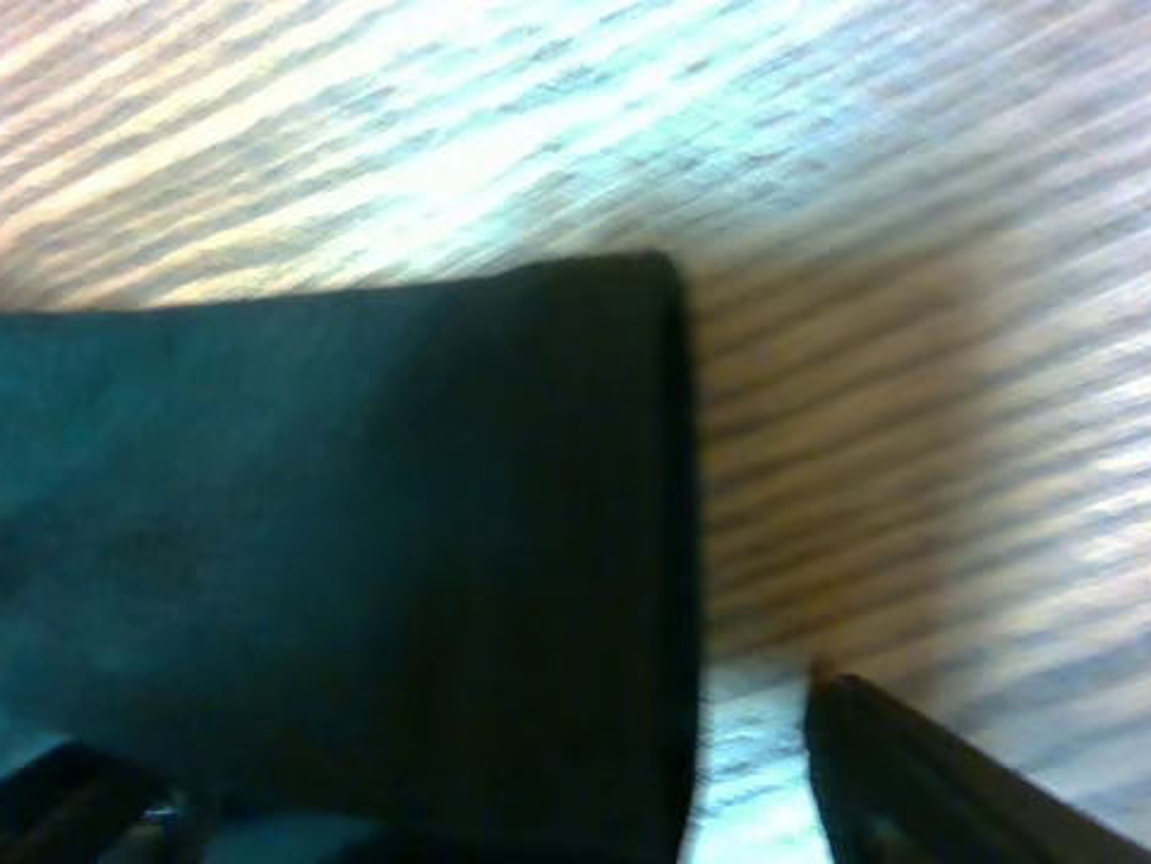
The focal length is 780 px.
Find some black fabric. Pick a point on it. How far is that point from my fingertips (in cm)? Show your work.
Where the fingertips would meet: at (514, 715), depth ≈ 9.5 cm
Black fabric: at (274, 536), depth ≈ 10.1 cm
Ahead = object depth - fingertip depth = 10.1 - 9.5 = 0.6 cm
Right of the fingertips ≈ -3.1 cm
Down from the fingertips ≈ -2.1 cm
Straight-line distance = √(ahead² + right² + down²) = √(0.6² + (-3.1)² + (-2.1)²) = 3.8 cm
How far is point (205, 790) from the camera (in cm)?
9.8
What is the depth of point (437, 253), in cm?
9.9
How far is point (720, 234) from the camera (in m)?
0.091
